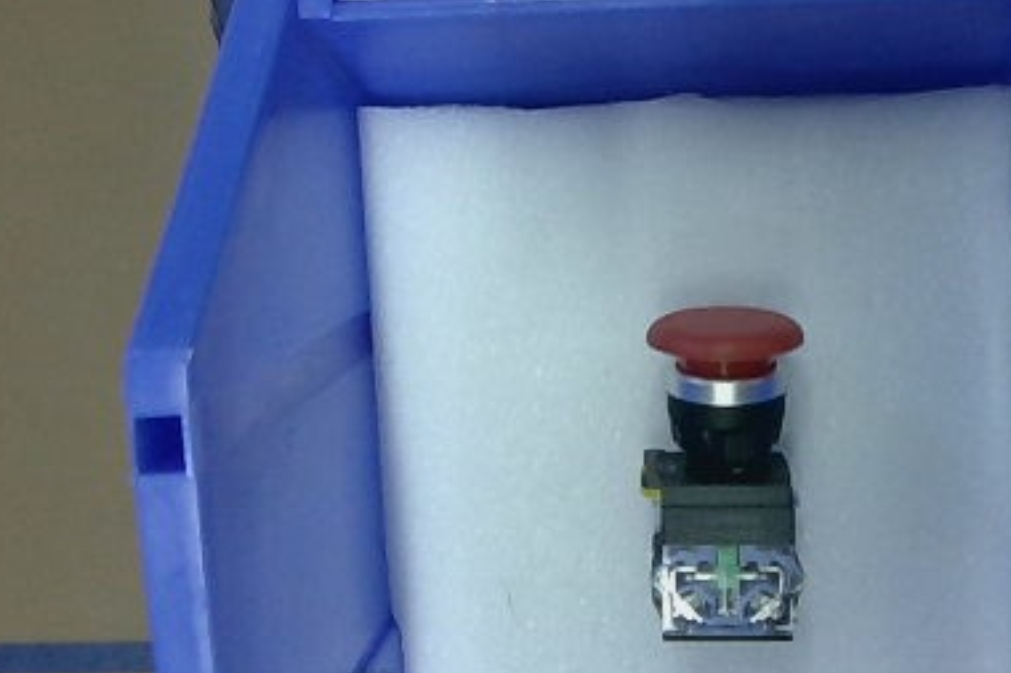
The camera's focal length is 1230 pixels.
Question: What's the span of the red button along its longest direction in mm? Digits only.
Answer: 35

